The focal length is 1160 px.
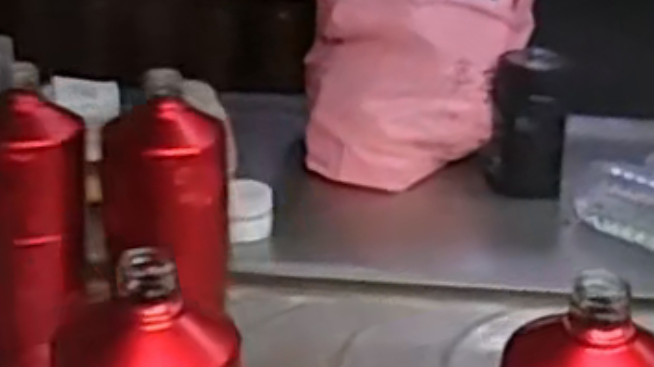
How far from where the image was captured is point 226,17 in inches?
78.50

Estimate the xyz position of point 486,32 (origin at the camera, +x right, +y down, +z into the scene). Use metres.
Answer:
(0.161, -0.152, 1.153)

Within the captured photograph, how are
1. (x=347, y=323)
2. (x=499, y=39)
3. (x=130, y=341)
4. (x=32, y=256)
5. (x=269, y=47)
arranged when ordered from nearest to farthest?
(x=130, y=341)
(x=32, y=256)
(x=347, y=323)
(x=499, y=39)
(x=269, y=47)

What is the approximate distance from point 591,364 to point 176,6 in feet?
5.266

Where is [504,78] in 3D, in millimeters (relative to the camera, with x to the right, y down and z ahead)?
(176, -104, 1135)

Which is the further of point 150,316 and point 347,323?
point 347,323

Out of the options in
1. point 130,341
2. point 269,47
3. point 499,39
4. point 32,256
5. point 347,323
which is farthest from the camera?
point 269,47

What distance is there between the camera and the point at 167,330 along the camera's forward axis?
0.522 meters

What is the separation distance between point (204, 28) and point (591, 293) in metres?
1.572

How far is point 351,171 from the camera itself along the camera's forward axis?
1.178 meters

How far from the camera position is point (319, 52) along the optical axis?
4.084ft

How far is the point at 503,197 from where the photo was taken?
46.27 inches

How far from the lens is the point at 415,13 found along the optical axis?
1134mm

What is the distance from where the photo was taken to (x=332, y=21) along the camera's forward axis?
1.179 metres

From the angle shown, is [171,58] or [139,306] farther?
[171,58]

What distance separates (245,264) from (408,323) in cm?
21.8

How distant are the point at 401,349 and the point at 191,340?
1.181 feet

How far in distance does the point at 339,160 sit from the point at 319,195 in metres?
0.043

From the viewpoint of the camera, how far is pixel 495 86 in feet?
3.770

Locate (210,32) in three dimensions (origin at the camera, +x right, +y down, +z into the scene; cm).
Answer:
(-20.1, -26.2, 201.3)

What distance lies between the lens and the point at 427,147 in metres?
1.175

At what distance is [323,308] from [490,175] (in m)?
0.333

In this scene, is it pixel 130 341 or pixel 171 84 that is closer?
pixel 130 341
